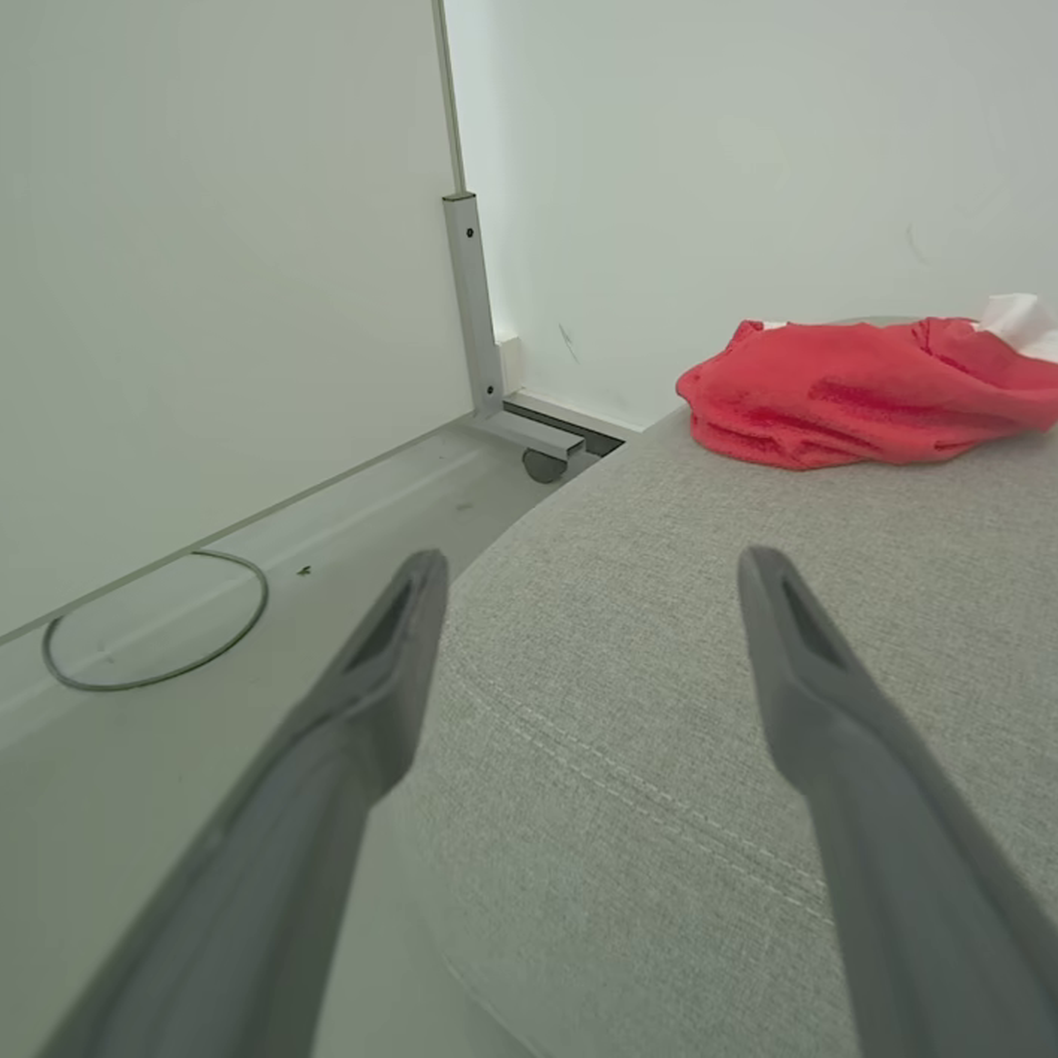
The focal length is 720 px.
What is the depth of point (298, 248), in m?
0.768
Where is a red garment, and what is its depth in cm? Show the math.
Pixel: (818, 395)
Endpoints: (888, 327), (890, 463)
Size in the image = sqrt((890 - 888)**2 + (463 - 327)**2) = 136 px
Physical size ~ 6.4 cm
Distance from the camera = focal length * physical size / size in the image = 720 * 6.4 / 136 = 33.9 cm
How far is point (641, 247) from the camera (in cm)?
87.3
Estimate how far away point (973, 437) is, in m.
0.344
